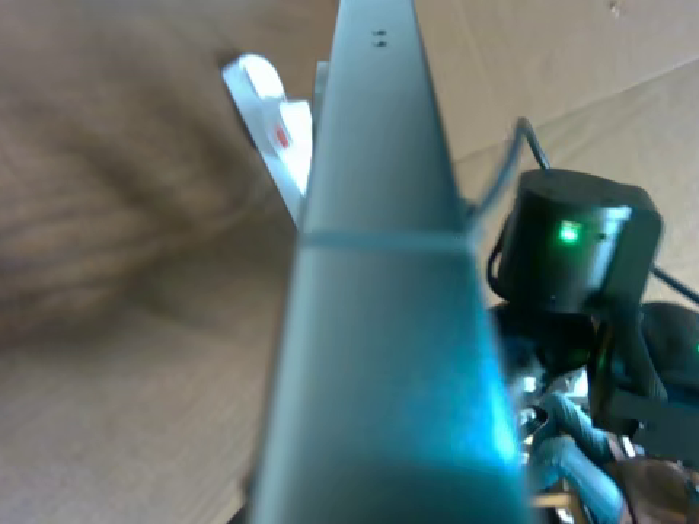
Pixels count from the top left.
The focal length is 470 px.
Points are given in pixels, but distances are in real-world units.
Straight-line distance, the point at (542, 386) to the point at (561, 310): 42 mm.
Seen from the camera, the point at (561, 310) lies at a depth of 231 mm.
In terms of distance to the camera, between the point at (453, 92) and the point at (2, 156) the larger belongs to the point at (453, 92).
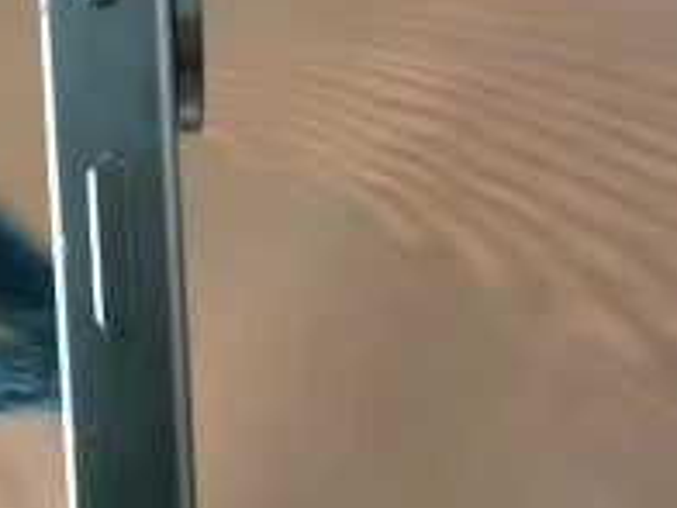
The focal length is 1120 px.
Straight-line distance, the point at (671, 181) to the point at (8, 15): 615 mm.
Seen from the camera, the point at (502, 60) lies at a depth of 509 mm.
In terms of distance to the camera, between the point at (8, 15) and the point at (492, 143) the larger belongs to the point at (8, 15).
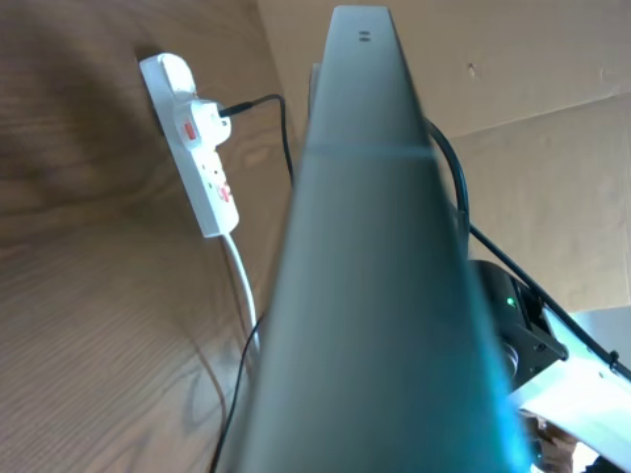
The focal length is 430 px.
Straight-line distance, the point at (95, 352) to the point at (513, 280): 319 mm.
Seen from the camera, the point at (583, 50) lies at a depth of 700 mm.
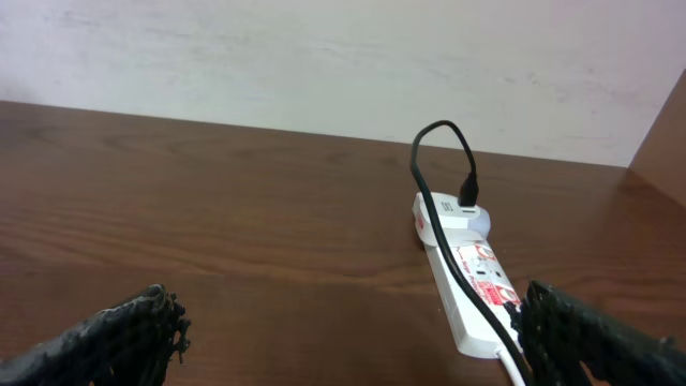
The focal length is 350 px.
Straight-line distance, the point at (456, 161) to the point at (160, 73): 489 mm.
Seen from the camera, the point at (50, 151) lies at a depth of 481 mm.
